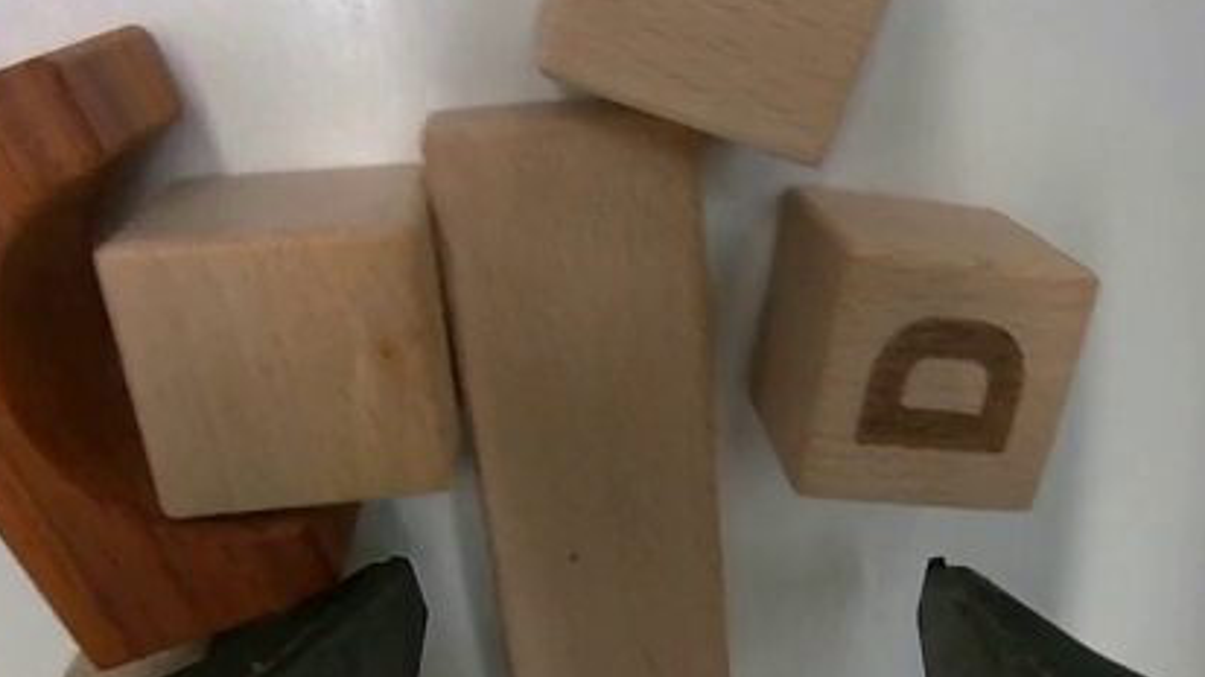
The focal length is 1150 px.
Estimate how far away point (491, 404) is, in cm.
13.2
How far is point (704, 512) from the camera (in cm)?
14.4
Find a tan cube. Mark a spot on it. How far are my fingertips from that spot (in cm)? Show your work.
Where the fingertips would meet: at (665, 596), depth ≈ 14.9 cm
Tan cube: at (923, 322), depth ≈ 12.3 cm
Ahead = object depth − fingertip depth = 12.3 − 14.9 = -2.6 cm
Right of the fingertips ≈ 2.9 cm
Down from the fingertips ≈ -3.3 cm
Distance = √(ahead² + right² + down²) = √((-2.6)² + 2.9² + (-3.3)²) = 5.1 cm
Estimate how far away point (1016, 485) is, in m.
0.134
